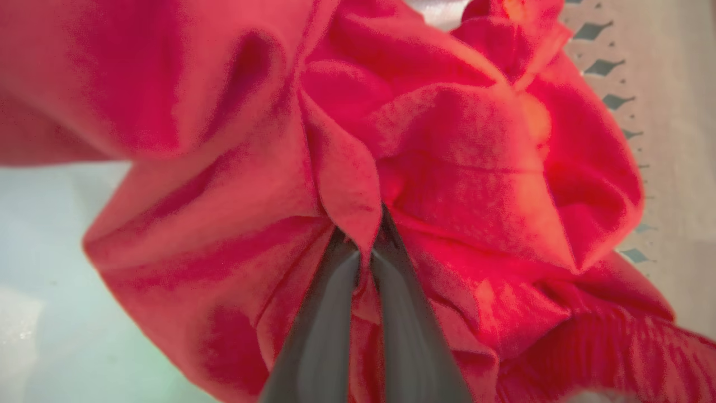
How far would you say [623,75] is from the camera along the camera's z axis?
83mm

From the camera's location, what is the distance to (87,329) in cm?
9.7

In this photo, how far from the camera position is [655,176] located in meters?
0.088

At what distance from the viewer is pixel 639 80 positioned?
3.12 inches

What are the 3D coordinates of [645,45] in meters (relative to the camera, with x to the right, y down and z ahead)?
(0.084, -0.043, 0.074)

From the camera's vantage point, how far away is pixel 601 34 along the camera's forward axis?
0.269 feet

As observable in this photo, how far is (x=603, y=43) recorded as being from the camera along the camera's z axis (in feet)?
0.271

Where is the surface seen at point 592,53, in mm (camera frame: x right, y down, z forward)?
(77, -46, 87)

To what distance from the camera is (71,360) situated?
0.093m

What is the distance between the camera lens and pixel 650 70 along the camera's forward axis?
0.249 feet

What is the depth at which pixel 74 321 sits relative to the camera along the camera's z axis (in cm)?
9.5

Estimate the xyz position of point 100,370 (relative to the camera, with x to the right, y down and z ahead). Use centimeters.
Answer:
(-10.1, 7.0, 9.8)
